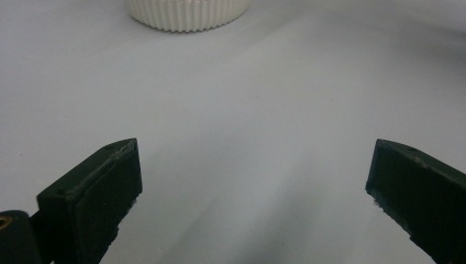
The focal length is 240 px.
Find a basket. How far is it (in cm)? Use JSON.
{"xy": [188, 12], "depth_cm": 22.5}
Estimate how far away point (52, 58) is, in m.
0.21
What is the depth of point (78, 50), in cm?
21.7
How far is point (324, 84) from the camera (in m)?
0.21
